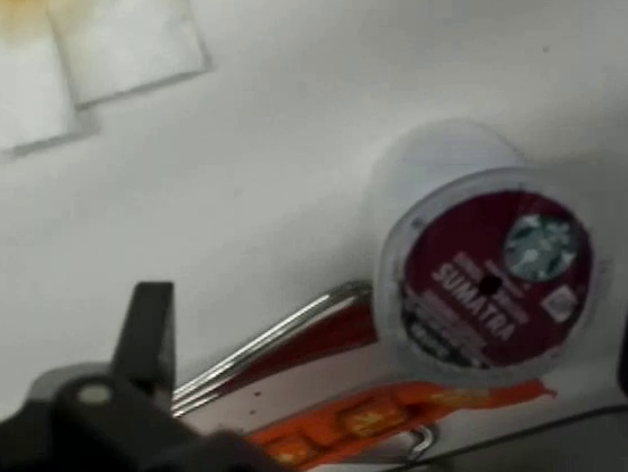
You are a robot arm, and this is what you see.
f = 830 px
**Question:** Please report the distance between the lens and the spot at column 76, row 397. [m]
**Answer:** 0.11 meters.

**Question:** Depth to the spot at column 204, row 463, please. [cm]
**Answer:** 9 centimeters.

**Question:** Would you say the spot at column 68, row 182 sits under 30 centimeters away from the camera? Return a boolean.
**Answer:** True

